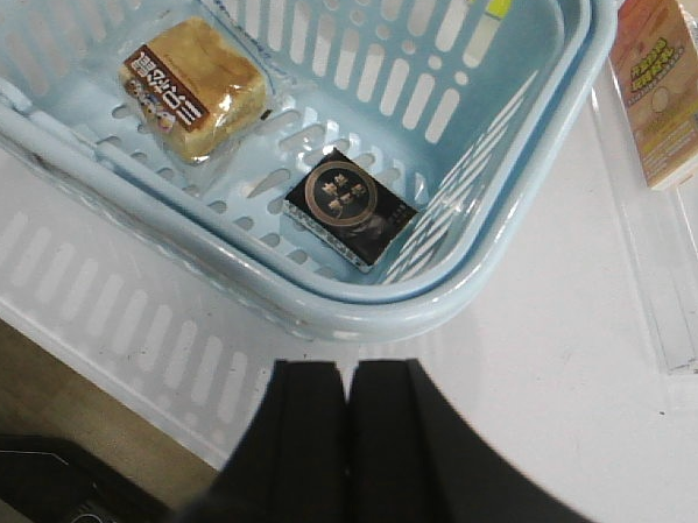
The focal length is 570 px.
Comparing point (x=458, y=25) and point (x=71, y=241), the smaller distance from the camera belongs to point (x=458, y=25).
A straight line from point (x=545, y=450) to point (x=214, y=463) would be 21cm long.
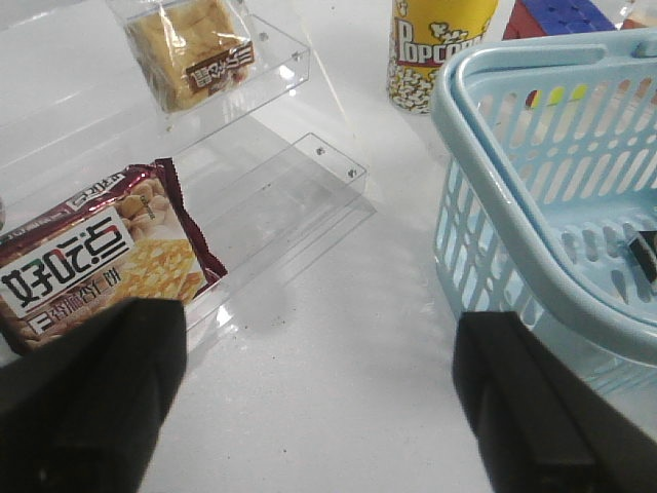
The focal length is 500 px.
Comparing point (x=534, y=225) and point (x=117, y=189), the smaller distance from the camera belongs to point (x=534, y=225).
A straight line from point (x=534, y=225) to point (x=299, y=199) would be 29cm long.
